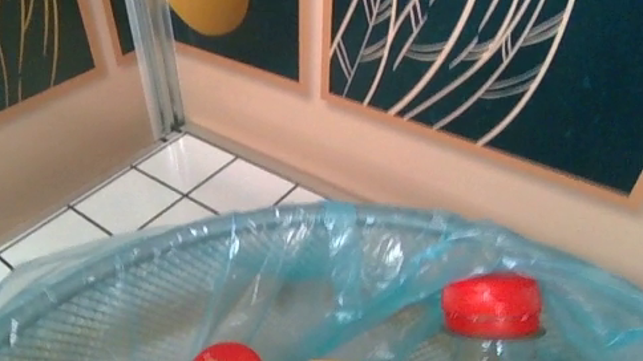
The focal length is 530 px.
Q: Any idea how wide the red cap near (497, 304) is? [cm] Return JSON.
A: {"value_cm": 2.0}
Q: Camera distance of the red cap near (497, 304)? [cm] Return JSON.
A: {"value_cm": 16.7}
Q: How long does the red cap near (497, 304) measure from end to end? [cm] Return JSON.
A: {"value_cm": 3.0}
